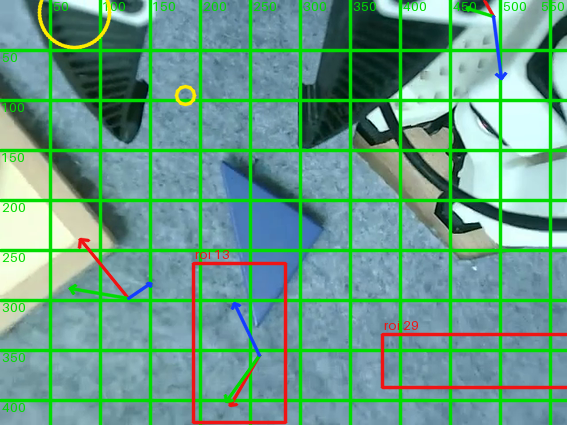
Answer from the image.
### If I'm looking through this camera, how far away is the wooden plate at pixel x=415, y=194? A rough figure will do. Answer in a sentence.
That's 0.18m.

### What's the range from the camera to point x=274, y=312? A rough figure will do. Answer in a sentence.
That's 0.16m.

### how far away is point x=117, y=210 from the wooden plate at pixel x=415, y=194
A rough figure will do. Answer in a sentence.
It comes to 0.13m.

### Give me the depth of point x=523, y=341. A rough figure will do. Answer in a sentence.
That's 0.18m.

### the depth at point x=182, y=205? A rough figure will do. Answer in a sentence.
I'd say 0.16m.

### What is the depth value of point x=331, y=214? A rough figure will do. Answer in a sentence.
I'd estimate 0.17m.

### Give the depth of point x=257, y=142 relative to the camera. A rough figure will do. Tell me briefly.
0.17m, roughly.

